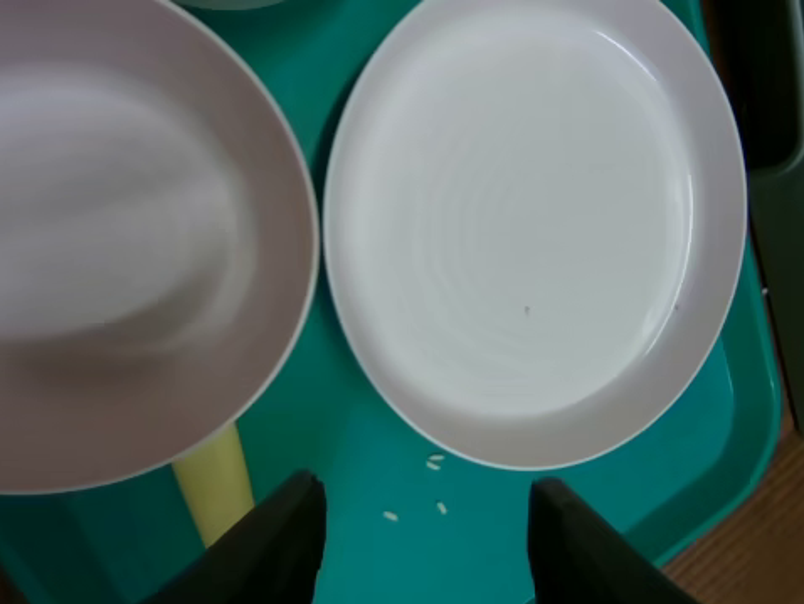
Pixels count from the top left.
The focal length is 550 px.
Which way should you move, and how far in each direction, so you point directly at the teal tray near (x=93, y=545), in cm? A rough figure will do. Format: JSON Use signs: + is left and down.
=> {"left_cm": 11, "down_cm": 7}
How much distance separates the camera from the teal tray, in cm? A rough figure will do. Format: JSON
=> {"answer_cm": 17}
